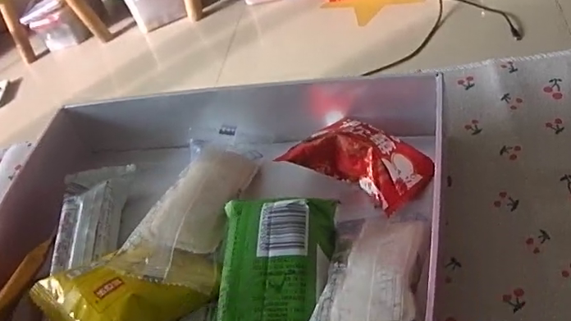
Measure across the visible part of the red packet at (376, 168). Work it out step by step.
Actual size ≈ 6.2 cm
Edges: (312, 136), (420, 190)
Size in pixels = √((420 − 312)² + (190 − 136)²) = 121 px
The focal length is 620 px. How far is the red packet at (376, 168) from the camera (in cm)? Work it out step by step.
Depth = focal length × actual size ÷ size in pixels = 620 × 6.2 ÷ 121 = 31.8 cm
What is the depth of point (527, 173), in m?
0.315
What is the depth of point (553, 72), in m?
0.364
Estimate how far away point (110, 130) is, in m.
0.377
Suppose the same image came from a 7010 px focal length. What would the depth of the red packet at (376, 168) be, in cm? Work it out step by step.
Depth = focal length × actual size ÷ size in pixels = 7010 × 6.2 ÷ 121 = 359.2 cm
